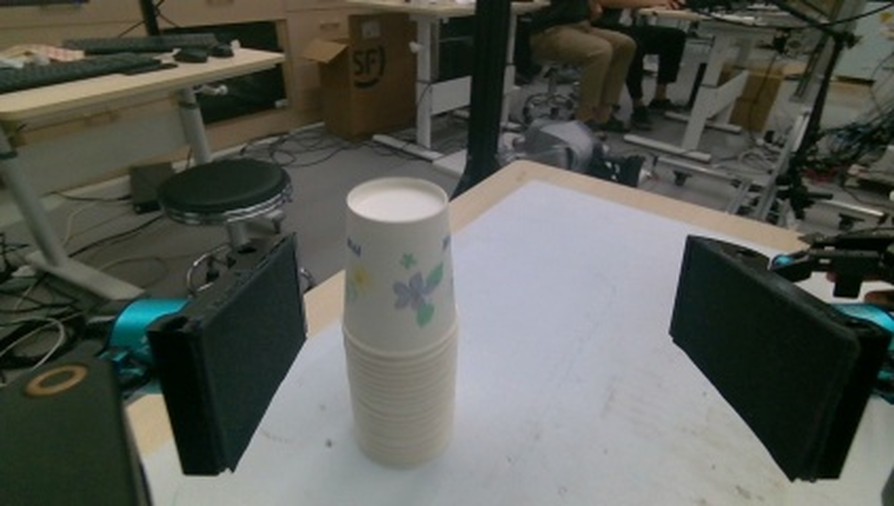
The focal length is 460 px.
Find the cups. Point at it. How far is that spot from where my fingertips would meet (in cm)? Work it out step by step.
Where the fingertips would meet: pixel (486, 283), depth ≈ 11.4 cm
Cups: pixel (401, 338), depth ≈ 25.0 cm
Forward = object depth − fingertip depth = 25.0 − 11.4 = 13.6 cm
Right of the fingertips ≈ -3.4 cm
Down from the fingertips ≈ 3.9 cm
Total distance = √(forward² + right² + down²) = √(13.6² + (-3.4)² + 3.9²) = 14.6 cm
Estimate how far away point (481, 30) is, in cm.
134.5
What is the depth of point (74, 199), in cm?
193.7
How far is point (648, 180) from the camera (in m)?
2.267
